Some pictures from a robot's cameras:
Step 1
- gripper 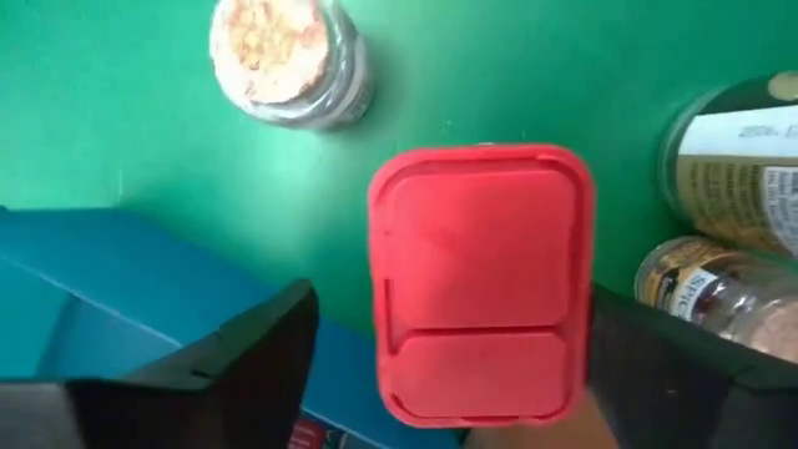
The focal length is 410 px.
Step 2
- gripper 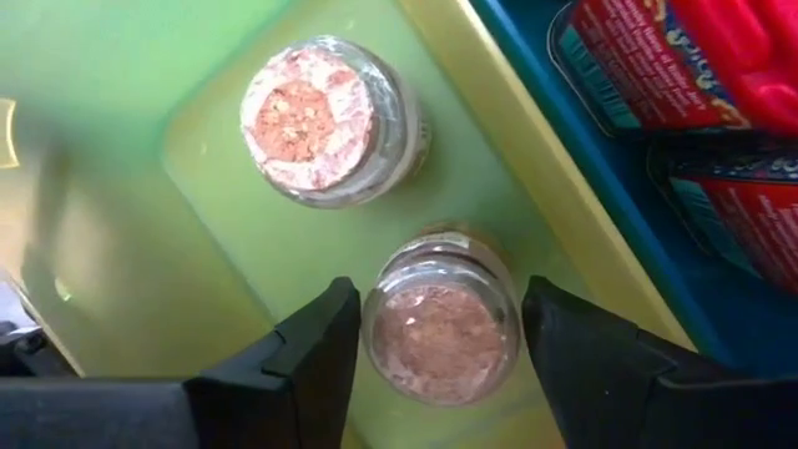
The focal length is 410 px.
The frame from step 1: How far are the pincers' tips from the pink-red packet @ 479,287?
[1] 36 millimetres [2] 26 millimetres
2
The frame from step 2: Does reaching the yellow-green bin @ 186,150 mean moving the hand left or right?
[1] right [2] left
2
